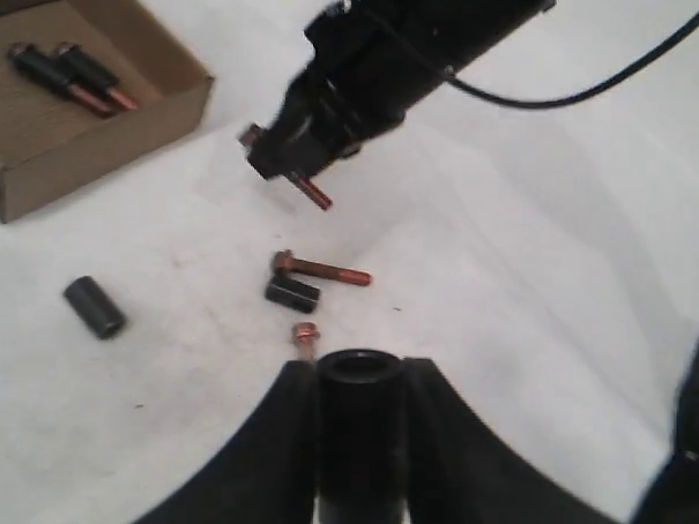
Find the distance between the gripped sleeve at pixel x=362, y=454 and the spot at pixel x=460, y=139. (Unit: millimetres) 474 mm.
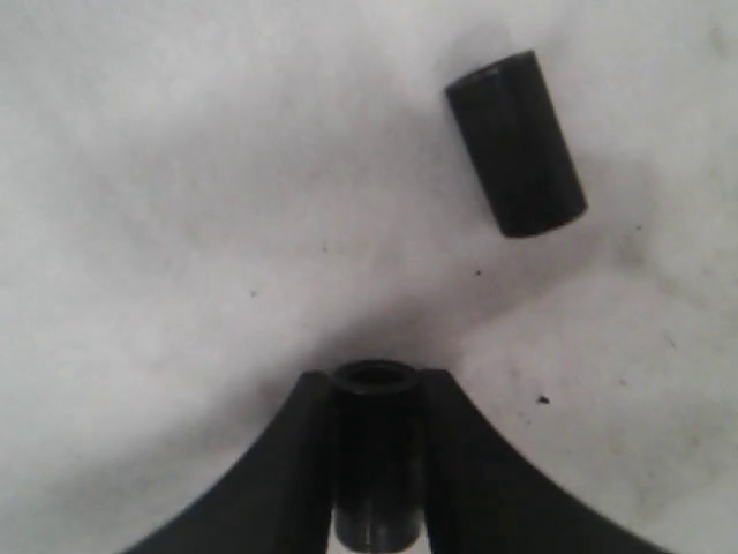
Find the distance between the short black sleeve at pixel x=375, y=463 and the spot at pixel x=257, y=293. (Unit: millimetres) 40 mm.
